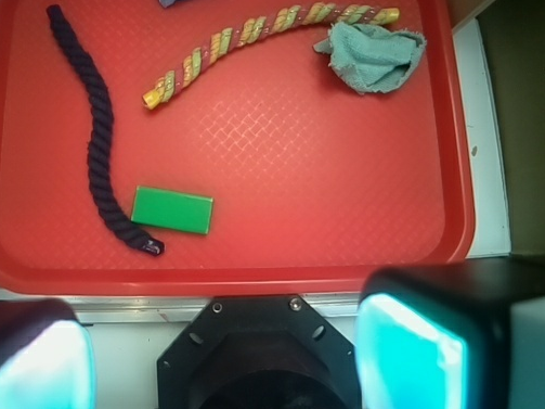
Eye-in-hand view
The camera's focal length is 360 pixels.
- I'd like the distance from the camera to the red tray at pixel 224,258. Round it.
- 29 centimetres
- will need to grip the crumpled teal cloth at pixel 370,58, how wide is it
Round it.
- 8 centimetres
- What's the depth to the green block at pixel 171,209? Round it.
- 28 centimetres
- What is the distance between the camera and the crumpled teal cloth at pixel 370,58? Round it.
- 29 centimetres
